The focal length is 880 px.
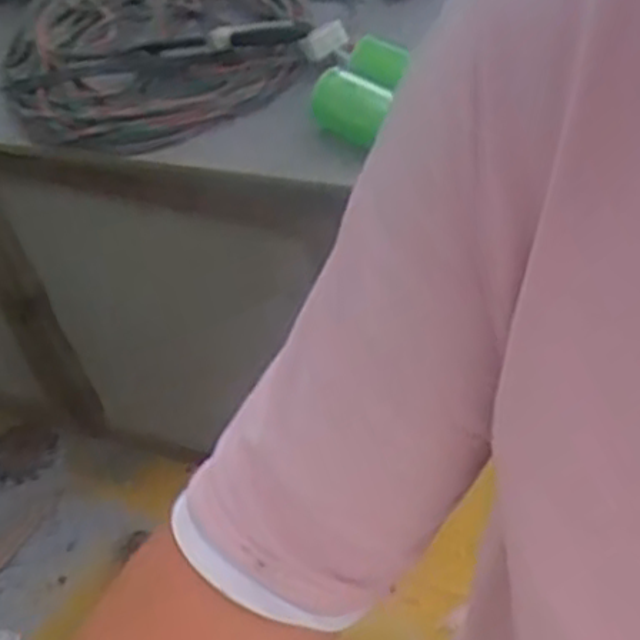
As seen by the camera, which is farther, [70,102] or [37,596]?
[37,596]

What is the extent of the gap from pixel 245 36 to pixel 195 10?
119 millimetres

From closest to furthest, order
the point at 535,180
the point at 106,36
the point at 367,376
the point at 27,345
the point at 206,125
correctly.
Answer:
the point at 535,180 → the point at 367,376 → the point at 206,125 → the point at 106,36 → the point at 27,345

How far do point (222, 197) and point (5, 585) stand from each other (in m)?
1.11

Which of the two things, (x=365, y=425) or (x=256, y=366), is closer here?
(x=365, y=425)

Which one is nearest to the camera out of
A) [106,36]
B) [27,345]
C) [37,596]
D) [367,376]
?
[367,376]

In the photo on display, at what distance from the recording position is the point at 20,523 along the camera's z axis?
1.80 metres

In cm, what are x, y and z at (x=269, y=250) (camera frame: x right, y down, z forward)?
(-5.1, -7.0, 89.2)

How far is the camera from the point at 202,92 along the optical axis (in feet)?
2.88

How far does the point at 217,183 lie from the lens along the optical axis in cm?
86.4

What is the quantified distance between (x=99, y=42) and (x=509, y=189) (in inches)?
31.44

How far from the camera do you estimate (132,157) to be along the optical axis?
86.8cm

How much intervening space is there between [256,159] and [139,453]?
680mm

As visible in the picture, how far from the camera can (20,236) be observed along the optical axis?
43.48 inches

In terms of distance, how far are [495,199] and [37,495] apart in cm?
175.1

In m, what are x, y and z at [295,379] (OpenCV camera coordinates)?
(-0.010, 0.023, 0.349)

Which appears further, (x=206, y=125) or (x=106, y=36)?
(x=106, y=36)

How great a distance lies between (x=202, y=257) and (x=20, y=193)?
10.04 inches

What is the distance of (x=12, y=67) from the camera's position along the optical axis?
0.95m

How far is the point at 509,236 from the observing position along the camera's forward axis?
25.9cm

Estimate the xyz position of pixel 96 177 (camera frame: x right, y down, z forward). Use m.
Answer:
(-0.226, -0.144, 0.893)

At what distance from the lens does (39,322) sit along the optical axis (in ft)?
4.17

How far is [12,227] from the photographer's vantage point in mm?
1099
